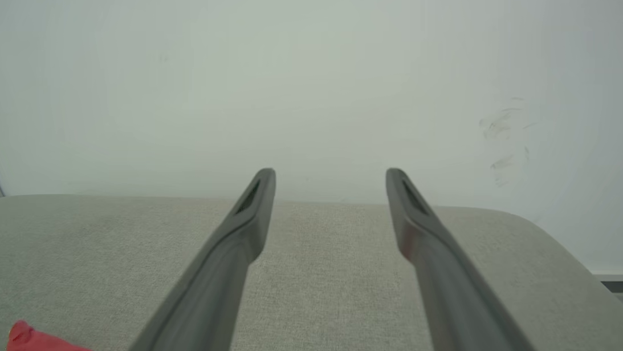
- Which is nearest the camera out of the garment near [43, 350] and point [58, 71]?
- The garment near [43, 350]
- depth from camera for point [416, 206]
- Around 8.8 cm
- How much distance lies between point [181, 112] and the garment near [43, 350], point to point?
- Around 54.4 cm
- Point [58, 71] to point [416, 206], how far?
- Around 93.7 cm
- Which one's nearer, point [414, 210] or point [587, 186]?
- Point [414, 210]
